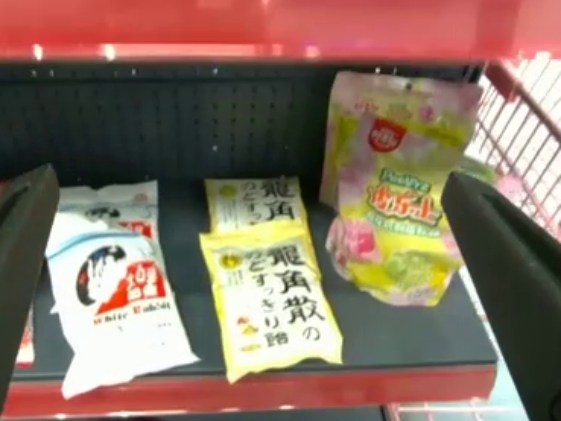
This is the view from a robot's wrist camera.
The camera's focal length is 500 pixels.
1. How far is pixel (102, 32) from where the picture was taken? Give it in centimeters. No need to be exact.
The camera is 22 centimeters from pixel (102, 32).
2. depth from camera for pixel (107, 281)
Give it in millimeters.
Somewhere near 490 millimeters.
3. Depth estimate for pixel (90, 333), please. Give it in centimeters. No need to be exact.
Roughly 47 centimeters.
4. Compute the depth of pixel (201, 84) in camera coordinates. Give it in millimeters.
The camera is 557 millimeters from pixel (201, 84).
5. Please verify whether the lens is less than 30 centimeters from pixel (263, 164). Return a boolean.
false
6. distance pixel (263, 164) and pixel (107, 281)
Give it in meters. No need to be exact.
0.26 meters or so.
